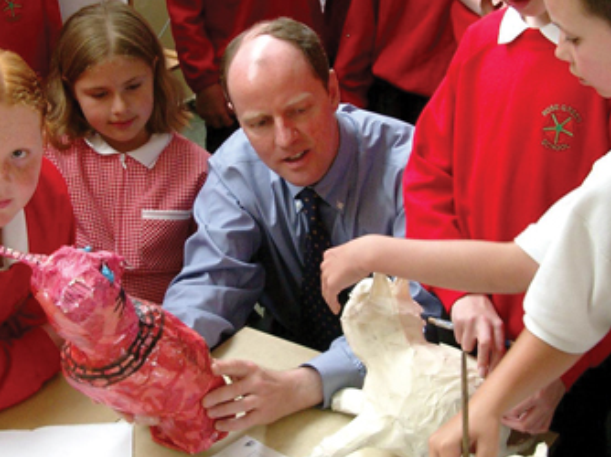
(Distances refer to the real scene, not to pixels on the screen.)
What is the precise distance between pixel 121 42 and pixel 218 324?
79 cm

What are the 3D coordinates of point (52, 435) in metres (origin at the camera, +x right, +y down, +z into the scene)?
(-0.39, 0.32, 1.36)

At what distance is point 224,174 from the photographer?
1820mm

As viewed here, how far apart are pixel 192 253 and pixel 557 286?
844mm

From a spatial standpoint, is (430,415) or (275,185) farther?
(275,185)

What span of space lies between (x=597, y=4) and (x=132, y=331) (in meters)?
0.76

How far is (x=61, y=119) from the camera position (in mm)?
2038

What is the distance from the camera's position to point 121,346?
1.17 m

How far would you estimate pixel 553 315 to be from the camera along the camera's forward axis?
108 centimetres

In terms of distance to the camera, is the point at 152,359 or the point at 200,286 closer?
the point at 152,359

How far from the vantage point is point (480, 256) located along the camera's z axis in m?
1.24

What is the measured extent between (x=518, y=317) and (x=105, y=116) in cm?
105

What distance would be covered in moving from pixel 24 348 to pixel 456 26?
132 centimetres

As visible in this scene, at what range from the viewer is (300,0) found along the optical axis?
8.56 feet

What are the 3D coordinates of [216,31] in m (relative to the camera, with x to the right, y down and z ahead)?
(-0.27, -0.60, 2.69)

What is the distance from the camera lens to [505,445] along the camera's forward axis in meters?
1.31

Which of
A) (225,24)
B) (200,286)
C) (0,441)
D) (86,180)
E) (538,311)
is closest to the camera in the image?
(538,311)

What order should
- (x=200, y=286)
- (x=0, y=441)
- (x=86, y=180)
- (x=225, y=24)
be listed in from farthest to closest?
(x=225, y=24) → (x=86, y=180) → (x=200, y=286) → (x=0, y=441)

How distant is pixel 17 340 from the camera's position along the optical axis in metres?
1.47

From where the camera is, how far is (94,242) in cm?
201

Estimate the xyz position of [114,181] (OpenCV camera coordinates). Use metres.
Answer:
(-0.44, -0.11, 2.02)

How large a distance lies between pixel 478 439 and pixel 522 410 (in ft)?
0.97

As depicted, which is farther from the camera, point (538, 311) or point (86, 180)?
point (86, 180)
